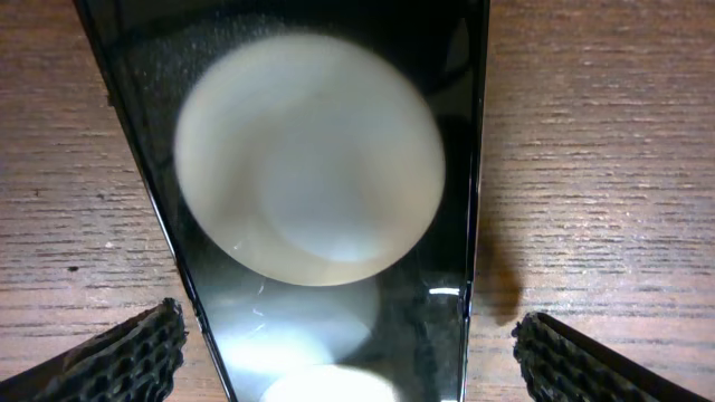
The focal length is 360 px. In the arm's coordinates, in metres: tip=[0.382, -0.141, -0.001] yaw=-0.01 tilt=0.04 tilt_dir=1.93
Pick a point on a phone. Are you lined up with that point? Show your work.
Phone: at (369, 335)
Spot straight below the gripper: (355, 315)
Gap right in the picture: about 0.004 m
Gap up in the picture: about -0.007 m
Picture right, in the arm's axes = (cos(yaw), sin(yaw)) = (cos(-0.01), sin(-0.01)) = (1.000, -0.010)
Picture up, in the arm's axes = (-sin(yaw), cos(yaw)) = (0.010, 1.000)
Move = gap right * picture right + gap up * picture up = 0.004 * (1.000, -0.010) + (-0.007) * (0.010, 1.000) = (0.004, -0.007) m
New position = tip + move = (0.382, -0.141) + (0.004, -0.007) = (0.386, -0.148) m
Length of the move = sqrt(0.004^2 + (-0.007)^2) = 0.008 m
Lined up (within 0.02 m)? 0.008 < 0.02, so yes
